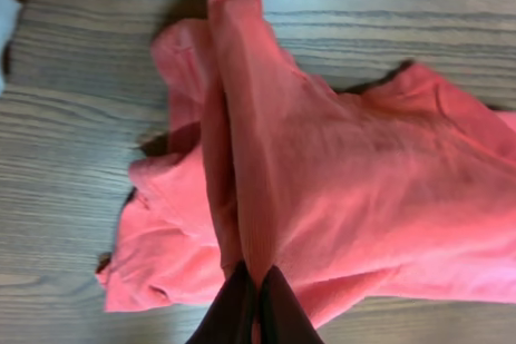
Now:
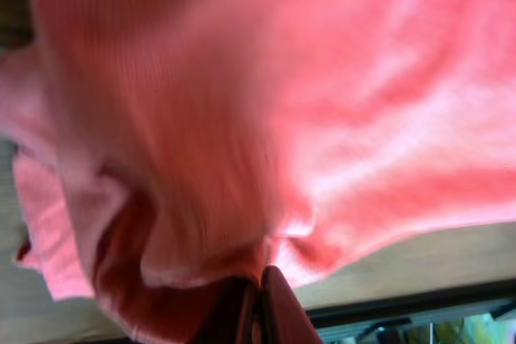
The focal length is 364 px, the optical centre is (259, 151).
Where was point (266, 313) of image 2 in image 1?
on the gripper
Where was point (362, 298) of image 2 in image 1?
out of view
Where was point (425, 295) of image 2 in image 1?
out of view
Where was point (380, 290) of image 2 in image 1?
out of view
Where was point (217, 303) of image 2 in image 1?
on the gripper
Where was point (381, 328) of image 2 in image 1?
out of view
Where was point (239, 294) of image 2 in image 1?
on the gripper
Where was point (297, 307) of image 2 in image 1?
on the gripper
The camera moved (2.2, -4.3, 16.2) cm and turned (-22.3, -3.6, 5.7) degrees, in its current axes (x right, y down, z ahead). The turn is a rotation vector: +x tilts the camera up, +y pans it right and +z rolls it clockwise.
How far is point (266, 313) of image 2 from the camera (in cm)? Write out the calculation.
In image 1: it moves with the camera, so can't triangulate
Estimated depth: about 6.7 cm
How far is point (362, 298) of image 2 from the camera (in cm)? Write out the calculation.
In image 1: out of view, so can't triangulate
Estimated depth: about 35.8 cm
